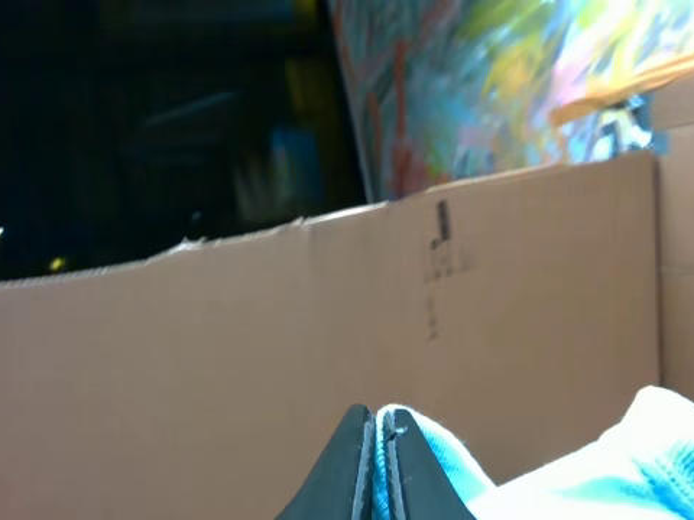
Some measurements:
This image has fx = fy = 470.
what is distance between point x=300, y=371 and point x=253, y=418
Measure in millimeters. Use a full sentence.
Going straight from point x=300, y=371 to point x=253, y=418 covers 90 mm.
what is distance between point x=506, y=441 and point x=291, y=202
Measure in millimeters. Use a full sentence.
Going straight from point x=506, y=441 to point x=291, y=202 covers 1865 mm.
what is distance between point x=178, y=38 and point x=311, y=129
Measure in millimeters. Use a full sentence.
Going straight from point x=178, y=38 to point x=311, y=129 covers 752 mm.
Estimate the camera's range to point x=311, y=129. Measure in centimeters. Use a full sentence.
Point x=311, y=129 appears at a camera distance of 253.3 cm.
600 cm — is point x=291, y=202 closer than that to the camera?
Yes.
